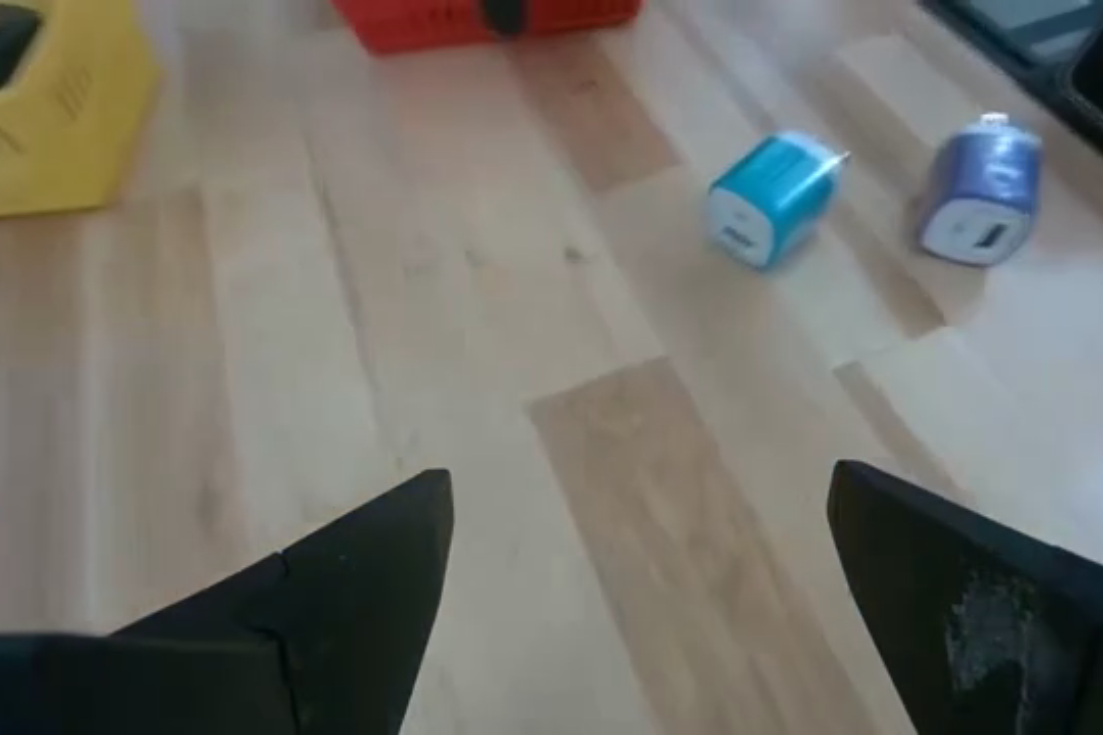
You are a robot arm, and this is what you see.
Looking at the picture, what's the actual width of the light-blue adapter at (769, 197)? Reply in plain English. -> 0.044 m, roughly.
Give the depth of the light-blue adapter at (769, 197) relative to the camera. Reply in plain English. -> Around 0.203 m.
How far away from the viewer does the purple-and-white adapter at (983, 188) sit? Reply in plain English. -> Its depth is about 0.199 m.
